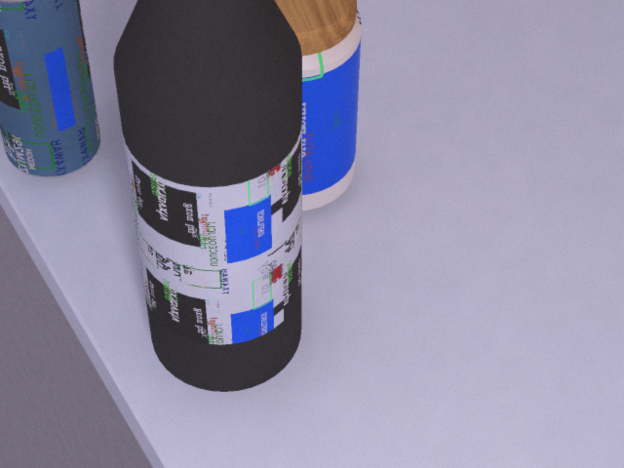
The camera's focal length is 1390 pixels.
Measured from the camera, the spot at (256, 261) is 61.0 centimeters away.
Comparing how far the spot at (316, 229) and the spot at (163, 291) are from the camera, the farther is the spot at (316, 229).
From where the picture was taken, the spot at (15, 139) is about 74.7 centimeters away.
The camera sees the spot at (84, 161) at a depth of 76.7 centimeters.
The z-distance from the camera to the spot at (201, 425) is 66.8 centimeters.
In this image, the depth of the spot at (34, 166) is roughly 75.8 centimeters.
